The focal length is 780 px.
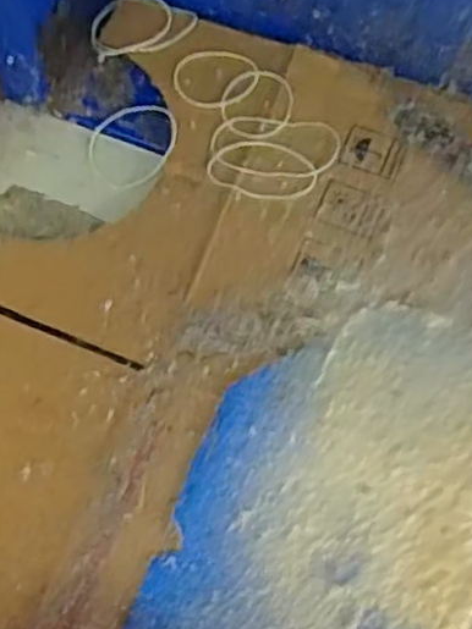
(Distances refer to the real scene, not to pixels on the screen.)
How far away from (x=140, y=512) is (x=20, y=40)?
0.937 feet

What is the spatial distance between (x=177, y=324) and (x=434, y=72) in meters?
0.23

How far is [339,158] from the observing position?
50.3 cm

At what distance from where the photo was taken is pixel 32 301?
45.2 cm

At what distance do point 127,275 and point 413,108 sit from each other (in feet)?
0.69

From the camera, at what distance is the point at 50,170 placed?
50.0cm

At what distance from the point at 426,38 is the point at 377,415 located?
23.5 cm

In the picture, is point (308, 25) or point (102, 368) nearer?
point (102, 368)

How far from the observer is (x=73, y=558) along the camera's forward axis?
391 millimetres

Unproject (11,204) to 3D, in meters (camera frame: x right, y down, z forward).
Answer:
(-0.142, -0.068, 0.490)

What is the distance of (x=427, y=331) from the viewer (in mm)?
456

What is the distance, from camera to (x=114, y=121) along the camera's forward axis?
0.52 m

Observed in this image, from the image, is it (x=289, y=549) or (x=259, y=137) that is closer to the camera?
(x=289, y=549)

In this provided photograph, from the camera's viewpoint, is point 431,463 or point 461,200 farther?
point 461,200

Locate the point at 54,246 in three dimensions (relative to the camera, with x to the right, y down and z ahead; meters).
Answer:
(-0.110, -0.040, 0.468)

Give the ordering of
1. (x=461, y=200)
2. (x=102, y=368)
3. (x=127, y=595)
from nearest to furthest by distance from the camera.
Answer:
(x=127, y=595) < (x=102, y=368) < (x=461, y=200)

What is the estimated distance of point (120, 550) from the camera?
1.289ft

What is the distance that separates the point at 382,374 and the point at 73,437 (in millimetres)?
176

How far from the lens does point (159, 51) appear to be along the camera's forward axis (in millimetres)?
532

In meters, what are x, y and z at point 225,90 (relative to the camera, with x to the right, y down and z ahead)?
(-0.008, -0.143, 0.519)

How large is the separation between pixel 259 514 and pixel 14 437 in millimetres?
141

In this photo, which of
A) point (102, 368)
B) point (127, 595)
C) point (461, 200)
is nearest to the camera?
point (127, 595)

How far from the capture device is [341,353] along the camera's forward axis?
44.3 centimetres
